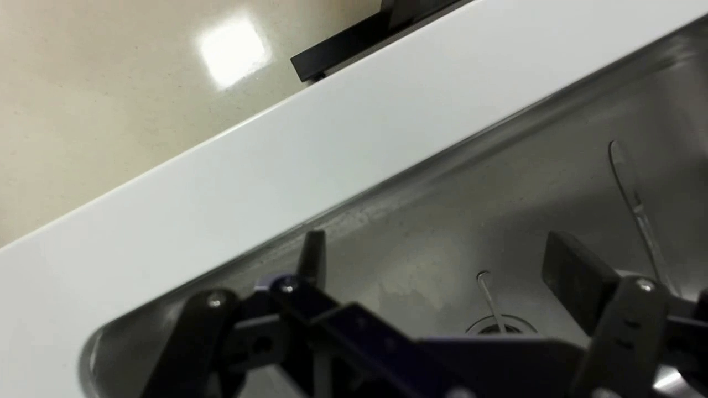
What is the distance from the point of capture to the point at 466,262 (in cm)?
51.1

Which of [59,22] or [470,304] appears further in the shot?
[59,22]

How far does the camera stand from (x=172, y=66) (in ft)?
4.73

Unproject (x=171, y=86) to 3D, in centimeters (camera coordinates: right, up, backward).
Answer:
(-66.3, 40.6, -145.0)

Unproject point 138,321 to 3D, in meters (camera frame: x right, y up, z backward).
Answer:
(-0.232, -0.129, -0.430)

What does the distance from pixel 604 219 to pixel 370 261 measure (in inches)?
11.70

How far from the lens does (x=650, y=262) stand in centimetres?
51.3

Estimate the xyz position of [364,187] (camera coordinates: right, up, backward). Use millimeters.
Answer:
(6, 10, -340)

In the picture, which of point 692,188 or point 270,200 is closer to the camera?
point 270,200

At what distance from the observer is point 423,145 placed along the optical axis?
33.2 cm

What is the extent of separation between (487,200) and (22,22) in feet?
5.33

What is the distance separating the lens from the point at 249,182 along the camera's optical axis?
0.34 m

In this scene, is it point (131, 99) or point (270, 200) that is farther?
point (131, 99)

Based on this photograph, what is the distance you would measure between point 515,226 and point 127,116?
1.43 m

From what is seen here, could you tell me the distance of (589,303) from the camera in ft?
0.43

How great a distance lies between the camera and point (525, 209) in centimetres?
50.6

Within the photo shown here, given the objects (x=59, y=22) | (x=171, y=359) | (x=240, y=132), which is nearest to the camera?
(x=171, y=359)

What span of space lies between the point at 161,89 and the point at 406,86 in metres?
1.38

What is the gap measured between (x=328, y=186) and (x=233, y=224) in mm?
89

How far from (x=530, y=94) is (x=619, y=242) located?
29.7 centimetres

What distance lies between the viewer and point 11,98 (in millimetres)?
1464

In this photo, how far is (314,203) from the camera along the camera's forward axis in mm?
345

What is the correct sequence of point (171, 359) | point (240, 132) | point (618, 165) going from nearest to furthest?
point (171, 359)
point (240, 132)
point (618, 165)
